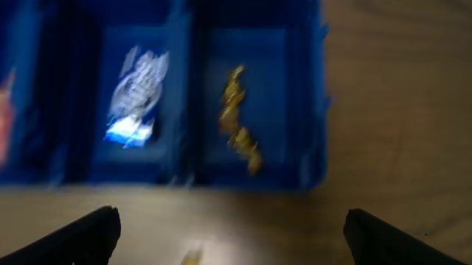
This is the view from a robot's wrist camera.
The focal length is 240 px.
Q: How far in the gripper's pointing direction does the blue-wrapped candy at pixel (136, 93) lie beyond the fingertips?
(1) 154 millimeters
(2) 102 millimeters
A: (2) 102 millimeters
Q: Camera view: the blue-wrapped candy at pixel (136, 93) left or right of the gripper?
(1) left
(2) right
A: (1) left
